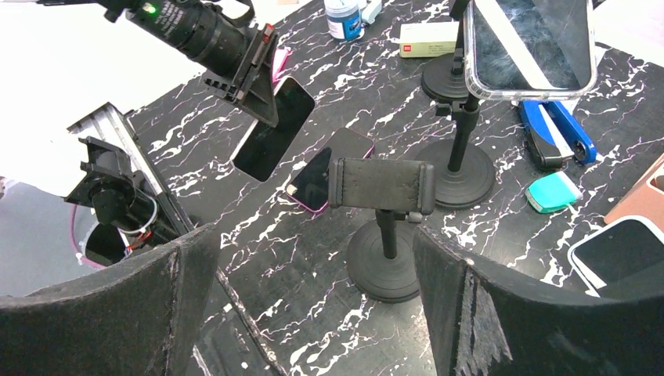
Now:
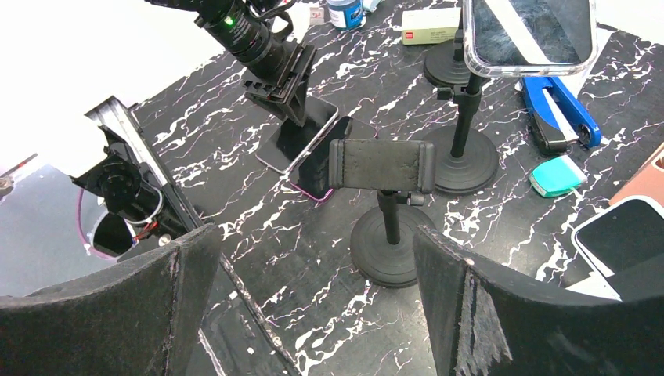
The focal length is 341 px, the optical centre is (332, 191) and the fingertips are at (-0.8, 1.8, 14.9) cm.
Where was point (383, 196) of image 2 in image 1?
[381, 213]
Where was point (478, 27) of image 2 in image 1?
[479, 51]
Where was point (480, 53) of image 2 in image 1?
[481, 77]
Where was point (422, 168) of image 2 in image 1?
[421, 189]
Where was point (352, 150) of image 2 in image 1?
[352, 169]
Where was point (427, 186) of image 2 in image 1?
[427, 206]
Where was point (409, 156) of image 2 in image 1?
[408, 176]
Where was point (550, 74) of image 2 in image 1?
[550, 98]
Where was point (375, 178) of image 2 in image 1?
[374, 197]
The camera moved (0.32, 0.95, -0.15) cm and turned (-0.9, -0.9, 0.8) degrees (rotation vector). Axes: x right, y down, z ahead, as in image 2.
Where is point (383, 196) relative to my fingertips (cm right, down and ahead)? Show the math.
Match in image 1: (381, 213)
Lens distortion: small
Corrected for the turn = (381, 213) rotated by (0.9, 0.9, -0.8) degrees = (387, 207)
Disparity in y = 207 - 196 = 11 px
Pixels from centre = 207 - 191 = 16 px
Depth = (focal length × move down - pixels from centre × move ahead) / disparity = (341 × 0.95 - 16 × (-0.15)) / 11 = (323.95 - (-2.4)) / 11 = 326.35 / 11 = 29.7 cm
Right of the camera = (x - centre x) × depth / focal length = (383 - 332) × 29.7 / 341 = 4.4 cm
Down from the camera = (y - centre y) × depth / focal length = (196 - 191) × 29.7 / 341 = 0.4 cm
Offset = (right, down, depth) - fingertips = (4.4, 0.4, 29.7) - (-0.8, 1.8, 14.9) = (5.2, -1.4, 14.8) cm
Between the fingers? no
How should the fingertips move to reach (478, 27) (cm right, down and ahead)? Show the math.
Match in image 1: (479, 51)
Lens distortion: small
Corrected for the turn = (479, 51) rotated by (0.9, 0.9, -0.8) degrees = (484, 42)
Disparity in y = 42 - 27 = 15 px
Pixels from centre = 42 - 191 = -149 px
Depth = (focal length × move down - pixels from centre × move ahead) / disparity = (341 × 0.95 - (-149) × (-0.15)) / 15 = (323.95 - 22.35) / 15 = 301.6 / 15 = 20.1 cm
Right of the camera ≈ 8.7 cm
Down from the camera ≈ -9.8 cm
Offset = (right, down, depth) - fingertips = (8.7, -9.8, 20.1) - (-0.8, 1.8, 14.9) = (9.5, -11.6, 5.2) cm
Between the fingers? no
